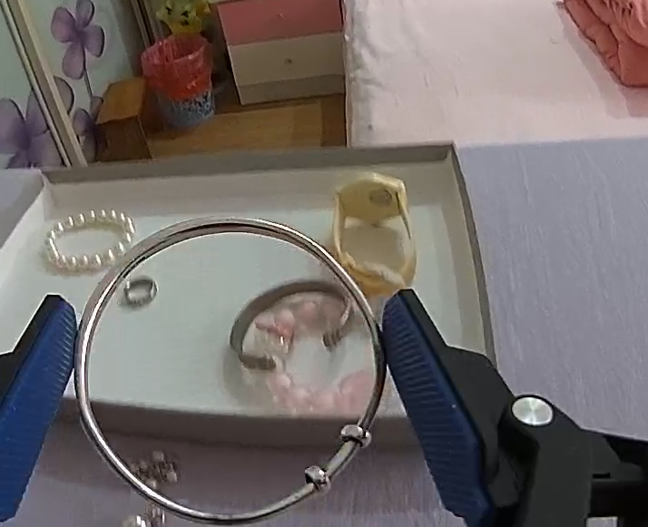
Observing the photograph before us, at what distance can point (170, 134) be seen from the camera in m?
1.97

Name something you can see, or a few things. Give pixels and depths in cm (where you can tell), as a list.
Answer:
- ring (140,292)
- nightstand (279,24): 184.1 cm
- pink bed (551,61): 114.1 cm
- silver bangle (233,369)
- cream watch (374,233): 36.4 cm
- white tray (465,242): 32.7 cm

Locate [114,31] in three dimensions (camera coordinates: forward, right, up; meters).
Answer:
(1.905, -0.794, 0.882)

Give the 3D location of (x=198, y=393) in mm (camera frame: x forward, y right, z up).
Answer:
(290, -65, -71)

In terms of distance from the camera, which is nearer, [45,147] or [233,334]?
[233,334]

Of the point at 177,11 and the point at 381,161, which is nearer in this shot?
the point at 381,161

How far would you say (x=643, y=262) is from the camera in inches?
12.30

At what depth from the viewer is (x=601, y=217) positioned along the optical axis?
13.67 inches

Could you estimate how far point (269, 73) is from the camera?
6.472ft

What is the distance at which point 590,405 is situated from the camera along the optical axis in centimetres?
25.4

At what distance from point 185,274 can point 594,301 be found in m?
0.25

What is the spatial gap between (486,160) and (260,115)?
168.9 cm

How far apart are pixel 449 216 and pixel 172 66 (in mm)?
1720

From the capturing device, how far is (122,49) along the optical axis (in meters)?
1.98

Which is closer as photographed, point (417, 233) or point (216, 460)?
point (216, 460)

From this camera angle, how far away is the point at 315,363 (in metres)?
0.30

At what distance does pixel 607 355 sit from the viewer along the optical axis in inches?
10.73

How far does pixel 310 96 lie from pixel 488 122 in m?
1.15
